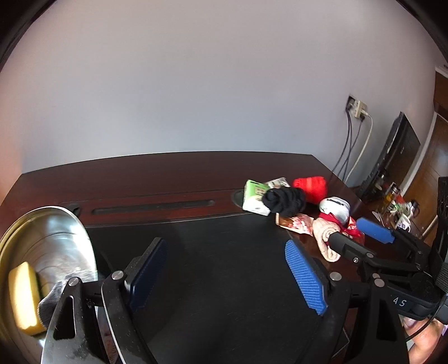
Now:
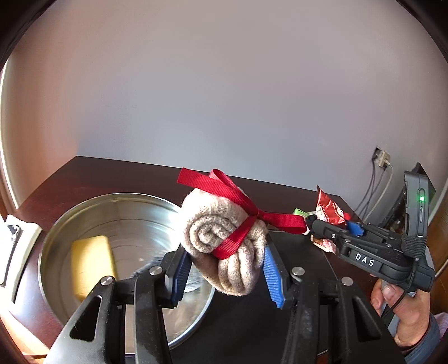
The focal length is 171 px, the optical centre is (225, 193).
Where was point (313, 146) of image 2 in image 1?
[268, 100]
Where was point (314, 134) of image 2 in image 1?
[267, 85]
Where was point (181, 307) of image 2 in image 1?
hidden
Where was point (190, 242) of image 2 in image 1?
moved
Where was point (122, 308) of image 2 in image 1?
on the gripper
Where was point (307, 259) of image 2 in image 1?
[269, 251]
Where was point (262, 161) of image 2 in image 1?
[205, 127]
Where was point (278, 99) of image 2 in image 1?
[210, 50]
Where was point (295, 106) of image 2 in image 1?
[235, 55]
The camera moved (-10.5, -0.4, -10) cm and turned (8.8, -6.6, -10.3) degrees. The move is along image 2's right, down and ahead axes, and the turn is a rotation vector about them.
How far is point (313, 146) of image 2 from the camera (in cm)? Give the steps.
In image 1: (268, 100)
Lens distortion: too large to triangulate
Depth ≈ 56.3 cm
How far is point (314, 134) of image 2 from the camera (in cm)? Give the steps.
In image 1: (267, 85)
Lens distortion: too large to triangulate
Depth ≈ 53.7 cm
